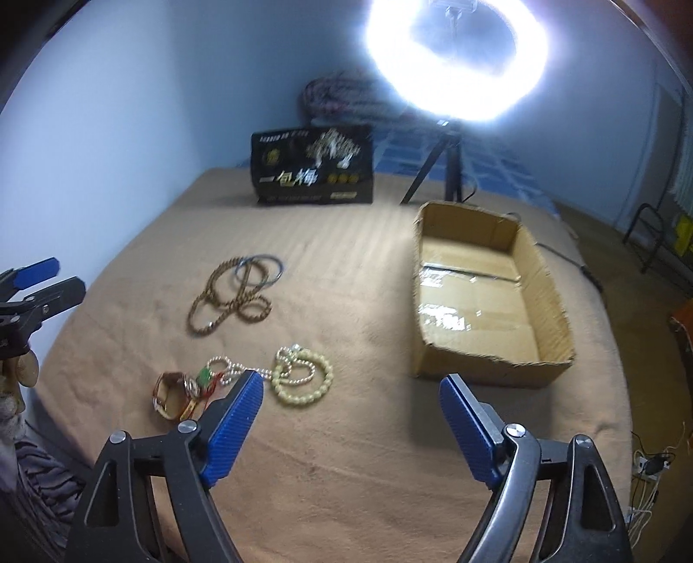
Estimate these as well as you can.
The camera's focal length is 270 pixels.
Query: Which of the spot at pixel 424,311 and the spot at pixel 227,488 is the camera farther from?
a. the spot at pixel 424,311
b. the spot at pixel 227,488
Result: a. the spot at pixel 424,311
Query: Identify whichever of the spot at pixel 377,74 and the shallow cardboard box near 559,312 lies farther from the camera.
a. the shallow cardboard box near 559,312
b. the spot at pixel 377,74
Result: b. the spot at pixel 377,74
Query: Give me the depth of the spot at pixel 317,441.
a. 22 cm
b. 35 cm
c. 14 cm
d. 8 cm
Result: a. 22 cm
